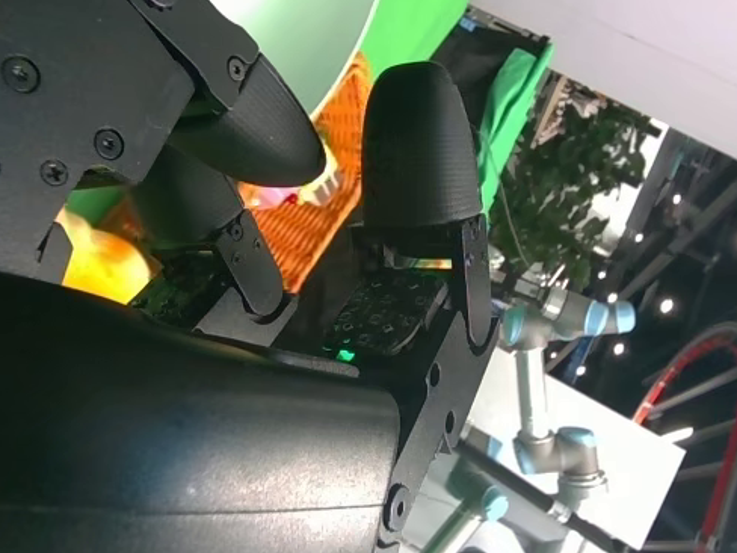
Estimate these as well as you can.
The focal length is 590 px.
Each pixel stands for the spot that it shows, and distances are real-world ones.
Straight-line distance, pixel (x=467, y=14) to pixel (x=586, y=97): 7.5 ft.
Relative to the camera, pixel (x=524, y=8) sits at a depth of 8.6 ft.
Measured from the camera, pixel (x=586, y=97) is 10.5 ft away.
